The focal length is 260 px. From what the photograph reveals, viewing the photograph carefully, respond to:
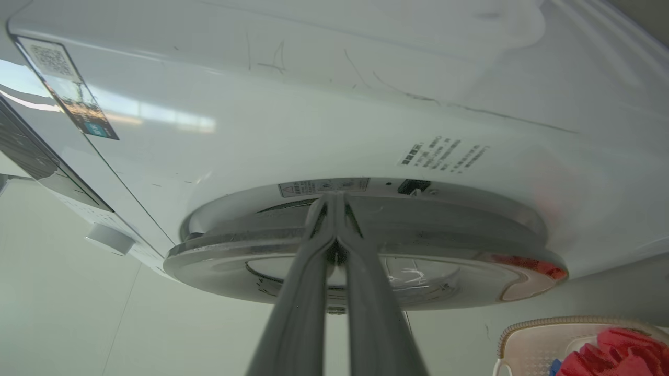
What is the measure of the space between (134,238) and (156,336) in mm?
842

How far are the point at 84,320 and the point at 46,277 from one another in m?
0.259

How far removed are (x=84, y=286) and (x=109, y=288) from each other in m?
0.091

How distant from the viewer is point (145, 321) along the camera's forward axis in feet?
3.041

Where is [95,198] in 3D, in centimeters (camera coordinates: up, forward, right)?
(-1.2, 24.0, -22.5)

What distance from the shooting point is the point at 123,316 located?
92.1 cm

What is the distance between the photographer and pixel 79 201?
25.0 centimetres

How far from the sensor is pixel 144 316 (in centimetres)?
93.7

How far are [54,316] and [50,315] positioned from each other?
15 mm

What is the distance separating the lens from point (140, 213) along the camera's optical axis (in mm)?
256

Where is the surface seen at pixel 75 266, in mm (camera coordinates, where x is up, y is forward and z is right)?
(-323, 993, -1026)

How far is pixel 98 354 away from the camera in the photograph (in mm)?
834

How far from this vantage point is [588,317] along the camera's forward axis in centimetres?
35.8

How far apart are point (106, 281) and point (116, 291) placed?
62 millimetres

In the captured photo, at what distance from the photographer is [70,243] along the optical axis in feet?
3.396

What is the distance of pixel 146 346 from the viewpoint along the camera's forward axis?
88.0 centimetres

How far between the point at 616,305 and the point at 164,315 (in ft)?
4.025

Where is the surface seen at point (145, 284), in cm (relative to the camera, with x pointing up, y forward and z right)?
(-39.1, 100.6, -74.0)
